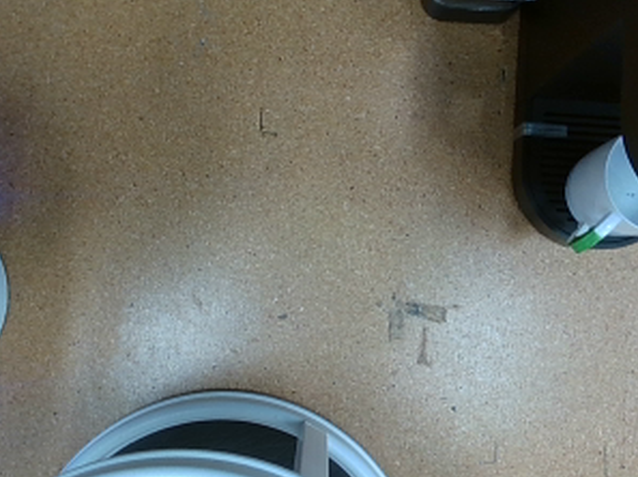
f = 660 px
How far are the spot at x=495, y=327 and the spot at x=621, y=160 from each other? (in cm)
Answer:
15.6 cm
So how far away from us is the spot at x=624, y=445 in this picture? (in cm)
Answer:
50.8 cm
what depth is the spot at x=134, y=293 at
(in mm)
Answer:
519 mm
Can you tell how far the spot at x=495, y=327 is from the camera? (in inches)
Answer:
20.2 in
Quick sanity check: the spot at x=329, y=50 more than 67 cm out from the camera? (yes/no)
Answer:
No
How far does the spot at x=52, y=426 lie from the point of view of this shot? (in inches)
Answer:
20.3 in
